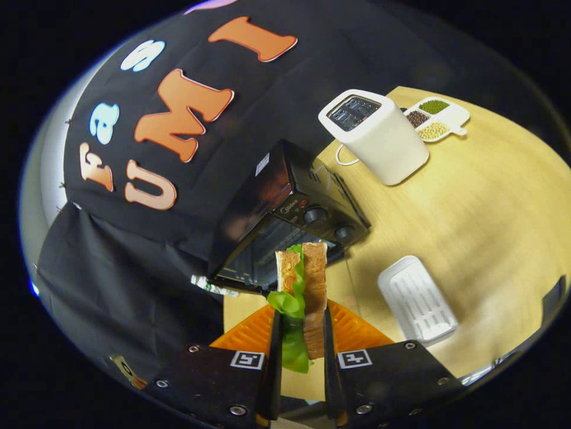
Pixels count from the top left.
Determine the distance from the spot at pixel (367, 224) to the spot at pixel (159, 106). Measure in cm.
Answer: The distance is about 78.4 cm.
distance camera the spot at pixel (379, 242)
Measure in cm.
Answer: The camera is 31.6 cm from the spot at pixel (379, 242).
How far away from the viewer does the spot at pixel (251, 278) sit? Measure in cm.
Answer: Close to 45.1 cm.
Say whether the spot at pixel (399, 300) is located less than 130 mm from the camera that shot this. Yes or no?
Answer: no
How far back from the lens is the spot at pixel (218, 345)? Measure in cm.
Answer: It's 7.5 cm away.
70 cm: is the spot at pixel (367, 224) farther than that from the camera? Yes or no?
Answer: no
